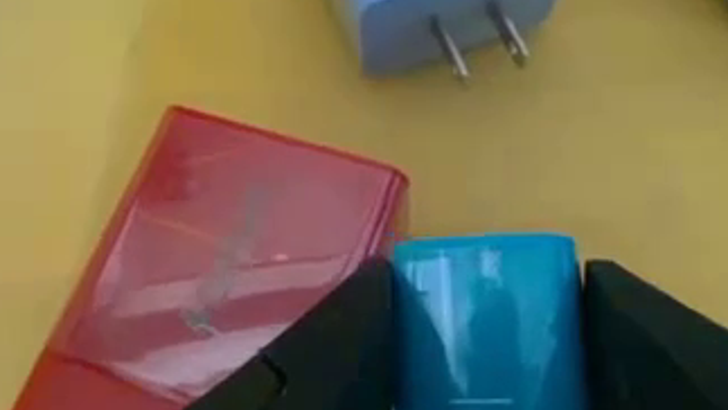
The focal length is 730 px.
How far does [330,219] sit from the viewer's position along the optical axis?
0.114 meters

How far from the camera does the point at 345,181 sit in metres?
0.116

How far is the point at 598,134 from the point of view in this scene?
15.3 centimetres

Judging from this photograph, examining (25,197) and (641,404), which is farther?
(25,197)

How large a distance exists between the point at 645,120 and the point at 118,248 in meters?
0.109

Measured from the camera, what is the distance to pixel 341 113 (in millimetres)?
157

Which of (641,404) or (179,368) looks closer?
(641,404)

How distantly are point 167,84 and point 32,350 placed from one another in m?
0.059

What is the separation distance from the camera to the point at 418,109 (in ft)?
0.514

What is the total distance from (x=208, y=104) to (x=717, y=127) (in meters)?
0.111

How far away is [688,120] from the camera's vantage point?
154mm

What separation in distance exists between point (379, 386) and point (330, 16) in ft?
0.336

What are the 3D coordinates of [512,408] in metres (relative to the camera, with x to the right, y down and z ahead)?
(0.018, 0.025, 0.089)

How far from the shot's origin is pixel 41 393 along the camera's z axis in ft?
0.357

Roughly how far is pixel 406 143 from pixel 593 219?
1.65 inches

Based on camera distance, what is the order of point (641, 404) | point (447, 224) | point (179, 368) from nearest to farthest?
1. point (641, 404)
2. point (179, 368)
3. point (447, 224)

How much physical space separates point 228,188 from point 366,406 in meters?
0.050

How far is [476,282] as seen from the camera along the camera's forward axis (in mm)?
92

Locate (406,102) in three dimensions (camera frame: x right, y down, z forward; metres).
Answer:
(0.010, -0.022, 0.157)

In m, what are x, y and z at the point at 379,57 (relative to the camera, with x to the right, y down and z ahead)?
(0.004, -0.031, 0.153)

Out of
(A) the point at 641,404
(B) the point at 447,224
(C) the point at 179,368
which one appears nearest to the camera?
(A) the point at 641,404

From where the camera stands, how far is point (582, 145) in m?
0.153

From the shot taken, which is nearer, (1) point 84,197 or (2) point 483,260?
(2) point 483,260
